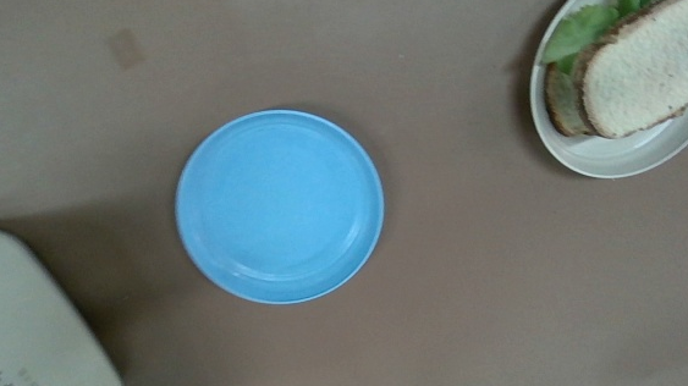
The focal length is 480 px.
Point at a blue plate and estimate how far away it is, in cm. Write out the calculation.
Pixel: (281, 205)
Edges: (175, 207), (384, 207)
Size in pixels = 384 - 175 = 209 px
Actual size ≈ 20.2 cm
Depth = focal length · actual size / size in pixels = 480 · 20.2 / 209 = 46.4 cm
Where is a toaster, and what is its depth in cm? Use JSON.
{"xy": [4, 341], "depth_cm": 37.8}
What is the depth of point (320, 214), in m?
0.480
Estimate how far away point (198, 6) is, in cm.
41.2
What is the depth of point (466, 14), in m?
0.434
